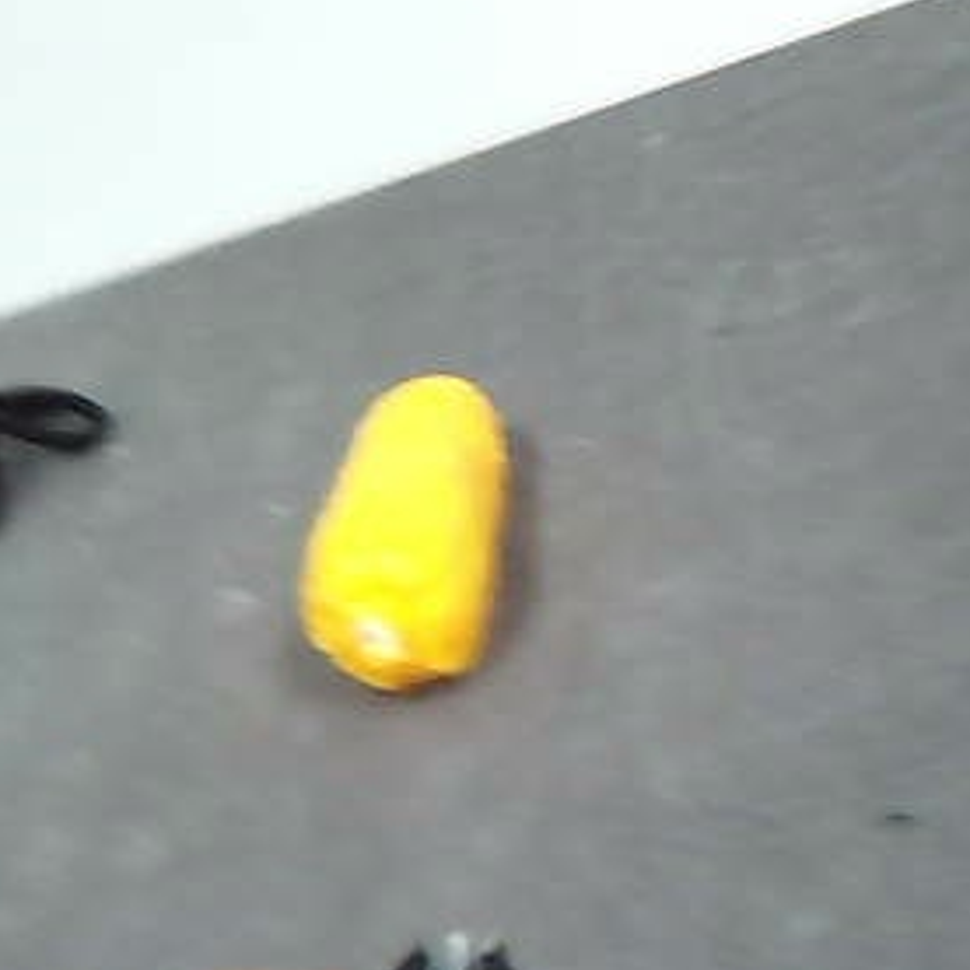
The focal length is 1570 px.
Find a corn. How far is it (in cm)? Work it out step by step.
Location: (404, 548)
Opposite edges: (320, 514), (499, 548)
Apparent size = sqrt((499 - 320)^2 + (548 - 514)^2) = 182 px
Actual size ≈ 4.7 cm
Distance = focal length * actual size / apparent size = 1570 * 4.7 / 182 = 40.5 cm
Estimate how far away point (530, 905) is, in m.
0.320
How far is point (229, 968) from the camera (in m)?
0.335
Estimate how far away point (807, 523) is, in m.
0.398
